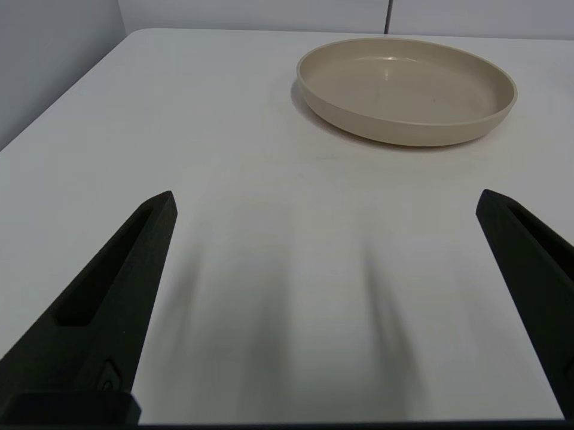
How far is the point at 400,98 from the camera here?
15.83 inches

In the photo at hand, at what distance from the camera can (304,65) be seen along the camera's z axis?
1.353 feet

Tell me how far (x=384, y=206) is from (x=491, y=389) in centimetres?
13.6

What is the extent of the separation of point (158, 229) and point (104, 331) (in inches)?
1.45

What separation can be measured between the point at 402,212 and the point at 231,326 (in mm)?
143

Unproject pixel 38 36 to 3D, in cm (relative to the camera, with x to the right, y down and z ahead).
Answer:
(-24.6, -17.7, 39.3)

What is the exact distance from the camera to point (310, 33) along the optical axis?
1.900 feet

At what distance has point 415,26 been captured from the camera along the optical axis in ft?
1.894

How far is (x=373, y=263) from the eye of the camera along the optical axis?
235 millimetres

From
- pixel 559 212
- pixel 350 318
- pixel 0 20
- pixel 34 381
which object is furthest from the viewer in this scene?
pixel 0 20

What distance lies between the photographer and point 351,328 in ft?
0.657

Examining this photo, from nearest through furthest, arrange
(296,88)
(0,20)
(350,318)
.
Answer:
1. (350,318)
2. (0,20)
3. (296,88)

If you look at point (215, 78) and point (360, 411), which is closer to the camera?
point (360, 411)

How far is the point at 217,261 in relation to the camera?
0.237 m

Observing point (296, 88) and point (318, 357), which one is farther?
point (296, 88)

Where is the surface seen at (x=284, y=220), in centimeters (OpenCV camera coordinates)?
(-0.1, 0.4, 26.6)

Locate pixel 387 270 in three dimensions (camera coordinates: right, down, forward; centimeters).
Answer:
(6.1, 3.4, 23.0)

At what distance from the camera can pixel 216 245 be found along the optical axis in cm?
24.8

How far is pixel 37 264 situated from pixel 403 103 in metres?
0.344

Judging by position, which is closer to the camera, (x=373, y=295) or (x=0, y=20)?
(x=373, y=295)

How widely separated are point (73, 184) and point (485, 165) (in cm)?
32.9

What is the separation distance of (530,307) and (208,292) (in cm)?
16.6

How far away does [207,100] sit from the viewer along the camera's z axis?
0.409 meters
